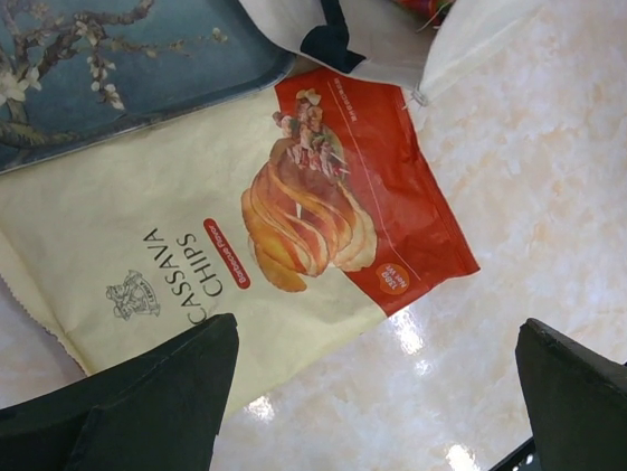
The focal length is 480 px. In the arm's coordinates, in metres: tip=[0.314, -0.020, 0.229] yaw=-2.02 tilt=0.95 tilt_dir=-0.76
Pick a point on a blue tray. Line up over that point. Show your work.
Blue tray: at (27, 77)
Going straight down, the gripper lands at: (262, 303)
Gap right in the image: about -0.135 m
Gap up in the image: about 0.133 m
Image right, in the arm's axes = (cos(yaw), sin(yaw)) = (cos(-2.02), sin(-2.02)) = (-0.434, -0.901)
Image up, in the arm's axes = (-sin(yaw), cos(yaw)) = (0.901, -0.434)
Move = gap right * image right + gap up * image up = -0.135 * (-0.434, -0.901) + 0.133 * (0.901, -0.434) = (0.178, 0.064) m
New position = tip + move = (0.314, -0.020) + (0.178, 0.064) = (0.492, 0.044) m
Distance to move = sqrt(0.178^2 + 0.064^2) = 0.189 m
Lined up already (within 0.02 m)? 0.189 >= 0.02, so no
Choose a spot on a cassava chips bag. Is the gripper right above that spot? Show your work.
Cassava chips bag: at (257, 212)
Going straight down, the gripper lands at: (262, 303)
Gap right in the image: about 0.000 m
Gap up in the image: about 0.061 m
Image right, in the arm's axes = (cos(yaw), sin(yaw)) = (cos(-2.02), sin(-2.02)) = (-0.434, -0.901)
Image up, in the arm's axes = (-sin(yaw), cos(yaw)) = (0.901, -0.434)
Move = gap right * image right + gap up * image up = 0.000 * (-0.434, -0.901) + 0.061 * (0.901, -0.434) = (0.055, -0.026) m
New position = tip + move = (0.314, -0.020) + (0.055, -0.026) = (0.369, -0.046) m
Distance to move = sqrt(0.055^2 + (-0.026)^2) = 0.061 m
Lined up (within 0.02 m)? 0.061 >= 0.02, so no
